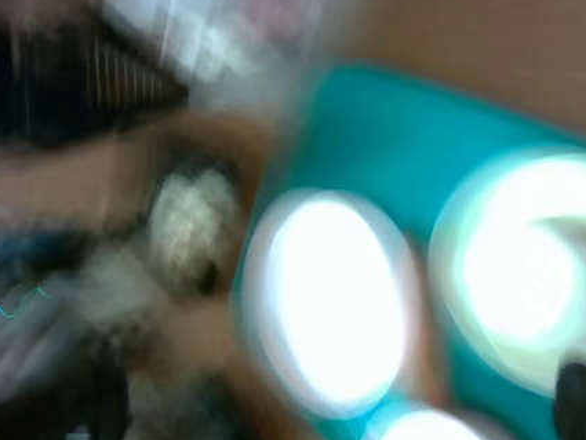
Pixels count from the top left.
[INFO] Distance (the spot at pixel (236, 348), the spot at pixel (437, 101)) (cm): 33.6
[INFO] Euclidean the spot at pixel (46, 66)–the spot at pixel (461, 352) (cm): 28.4
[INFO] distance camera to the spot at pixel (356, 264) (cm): 36.1
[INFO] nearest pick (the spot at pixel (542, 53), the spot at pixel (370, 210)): spot at pixel (542, 53)
